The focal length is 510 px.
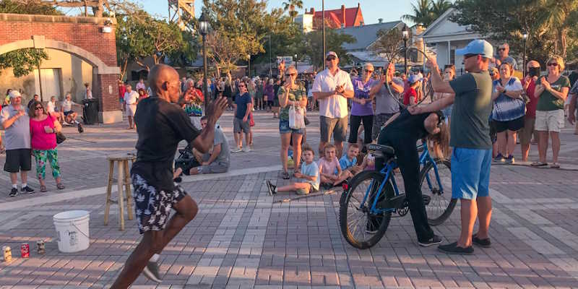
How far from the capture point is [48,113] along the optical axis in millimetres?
8750

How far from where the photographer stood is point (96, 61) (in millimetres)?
20984

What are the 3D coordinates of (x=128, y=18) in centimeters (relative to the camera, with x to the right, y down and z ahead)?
(-1184, -928, 3769)

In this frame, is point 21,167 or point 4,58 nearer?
point 21,167

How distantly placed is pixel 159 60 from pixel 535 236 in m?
40.4

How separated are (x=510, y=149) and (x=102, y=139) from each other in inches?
462

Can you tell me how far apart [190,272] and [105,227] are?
2092 millimetres

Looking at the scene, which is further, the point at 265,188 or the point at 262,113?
the point at 262,113

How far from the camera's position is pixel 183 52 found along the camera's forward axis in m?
46.8

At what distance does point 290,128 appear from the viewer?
858 cm

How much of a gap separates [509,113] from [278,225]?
584 centimetres

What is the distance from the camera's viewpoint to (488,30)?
3688cm

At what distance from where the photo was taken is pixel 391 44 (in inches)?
1715

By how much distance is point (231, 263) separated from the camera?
4.84 metres

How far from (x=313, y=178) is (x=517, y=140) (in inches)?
283

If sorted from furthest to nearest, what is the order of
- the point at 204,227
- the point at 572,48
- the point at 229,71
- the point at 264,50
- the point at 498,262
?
1. the point at 264,50
2. the point at 229,71
3. the point at 572,48
4. the point at 204,227
5. the point at 498,262

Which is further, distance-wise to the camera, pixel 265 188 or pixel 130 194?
pixel 265 188

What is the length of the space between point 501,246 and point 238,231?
283 centimetres

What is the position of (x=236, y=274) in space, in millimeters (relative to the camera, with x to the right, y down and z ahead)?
(-467, 1156, 4562)

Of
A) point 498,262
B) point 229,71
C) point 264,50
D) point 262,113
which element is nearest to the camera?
point 498,262

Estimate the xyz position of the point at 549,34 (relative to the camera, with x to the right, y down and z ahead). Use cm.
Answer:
(1703, -721, 3347)

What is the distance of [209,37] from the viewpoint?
44.6m

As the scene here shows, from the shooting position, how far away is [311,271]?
4.58 metres
